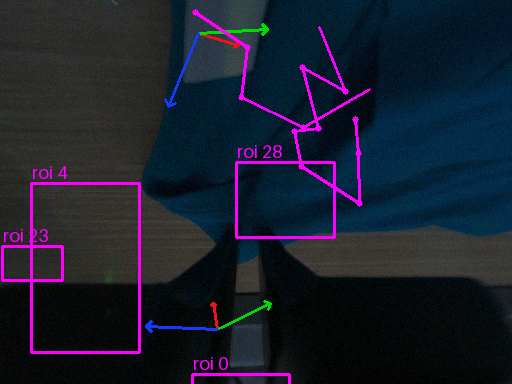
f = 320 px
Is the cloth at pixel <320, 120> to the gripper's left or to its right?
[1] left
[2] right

[2]

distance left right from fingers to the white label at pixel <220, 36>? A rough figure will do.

6 mm to the left

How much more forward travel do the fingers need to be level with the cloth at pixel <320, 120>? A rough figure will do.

13 mm

